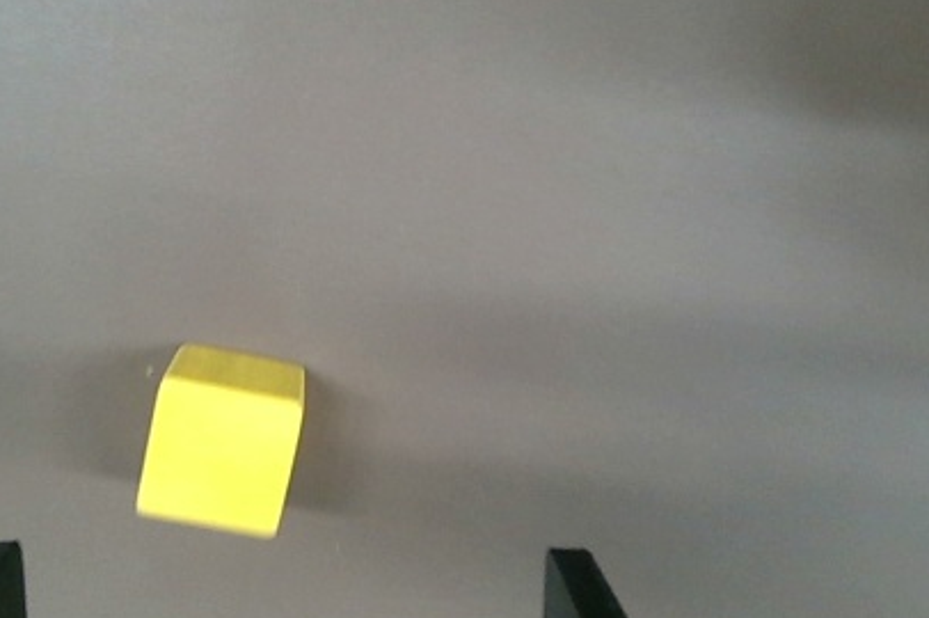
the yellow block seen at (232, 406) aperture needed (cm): 5
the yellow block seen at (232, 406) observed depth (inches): 12
